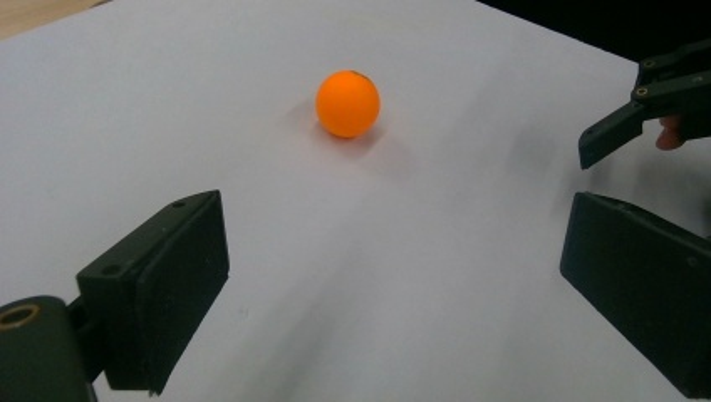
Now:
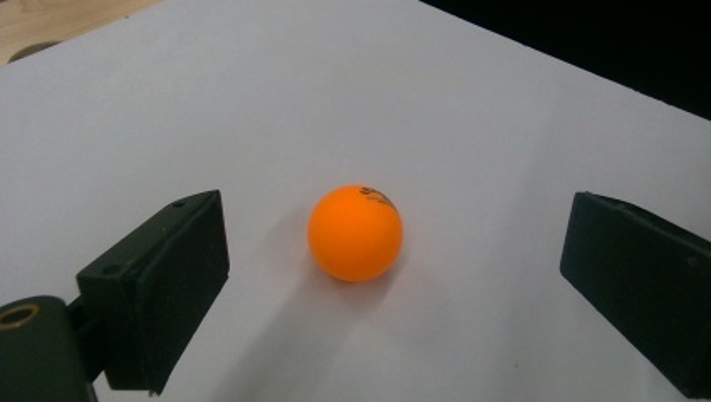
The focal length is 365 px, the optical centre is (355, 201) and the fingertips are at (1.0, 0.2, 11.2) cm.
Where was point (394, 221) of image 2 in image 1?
[373, 91]
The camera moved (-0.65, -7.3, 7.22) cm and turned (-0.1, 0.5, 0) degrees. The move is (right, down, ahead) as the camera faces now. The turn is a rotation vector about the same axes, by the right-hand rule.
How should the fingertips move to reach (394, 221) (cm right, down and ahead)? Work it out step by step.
Same point in image 1: (373, 91)
Lens distortion: small
Without the rotation = (373, 91) rotated by (0.1, -0.5, 0) degrees = (370, 90)
Parallax in y = 90 - 221 = -131 px
Pixels from centre = 90 - 201 = -111 px
Depth = (focal length * move down - pixels from centre * move ahead) / parallax = (365 * (-7.3) - (-111) * 7.22) / (-131) = (-2664.5 - (-801.42)) / (-131) = -1863.08 / (-131) = 14.2 cm
Right of the camera = (x - centre x) * depth / focal length = (394 - 355) * 14.2 / 365 = 1.5 cm
Down from the camera = (y - centre y) * depth / focal length = (221 - 201) * 14.2 / 365 = 0.8 cm
From the fingertips = (right, down, depth) - fingertips = (1.5, 0.8, 14.2) - (1.0, 0.2, 11.2) = (0.5, 0.6, 3.0) cm
Between the fingers? no
